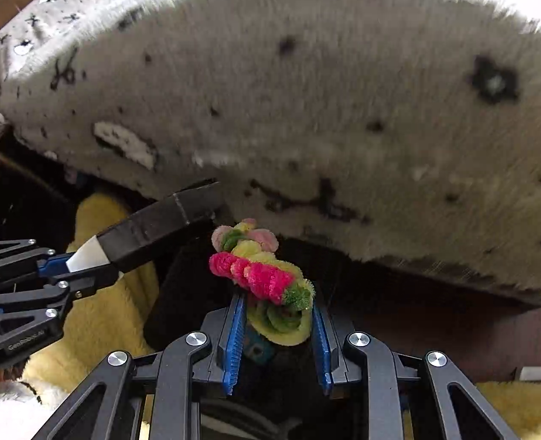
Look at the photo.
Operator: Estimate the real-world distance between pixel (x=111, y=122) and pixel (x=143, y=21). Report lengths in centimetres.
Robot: 10.4 cm
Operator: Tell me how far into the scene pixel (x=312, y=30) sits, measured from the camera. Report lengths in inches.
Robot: 3.8 in
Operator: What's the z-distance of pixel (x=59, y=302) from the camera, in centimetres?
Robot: 11.3 cm
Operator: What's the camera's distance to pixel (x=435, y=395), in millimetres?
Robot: 46 mm
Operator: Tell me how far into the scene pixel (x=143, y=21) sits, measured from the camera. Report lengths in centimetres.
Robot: 13.0 cm
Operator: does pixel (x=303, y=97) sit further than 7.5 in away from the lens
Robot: No
